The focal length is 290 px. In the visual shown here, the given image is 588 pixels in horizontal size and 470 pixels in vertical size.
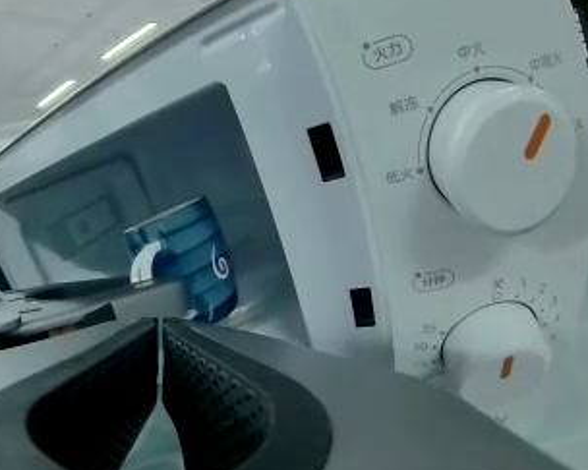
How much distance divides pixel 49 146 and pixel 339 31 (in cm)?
18.2

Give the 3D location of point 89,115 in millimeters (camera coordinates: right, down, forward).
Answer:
(-108, -64, 122)

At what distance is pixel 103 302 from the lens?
0.117 meters

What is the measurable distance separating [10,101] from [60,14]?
210.9cm

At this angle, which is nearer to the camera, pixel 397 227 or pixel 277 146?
pixel 397 227

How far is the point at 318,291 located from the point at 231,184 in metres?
0.302

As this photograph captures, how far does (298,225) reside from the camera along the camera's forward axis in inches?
5.39

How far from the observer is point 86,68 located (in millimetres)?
3635

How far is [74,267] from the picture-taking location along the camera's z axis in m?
0.310

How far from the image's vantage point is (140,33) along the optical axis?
362.5 cm

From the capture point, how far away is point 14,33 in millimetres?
1949

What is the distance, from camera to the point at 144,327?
3.70 inches

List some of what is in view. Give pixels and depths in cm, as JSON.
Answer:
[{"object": "panel", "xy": [424, 66], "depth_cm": 7.3}]

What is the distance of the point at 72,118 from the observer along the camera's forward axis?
124 mm

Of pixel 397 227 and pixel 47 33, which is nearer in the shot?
pixel 397 227

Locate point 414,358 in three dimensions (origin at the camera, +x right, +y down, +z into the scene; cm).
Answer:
(5.0, 5.0, 12.5)
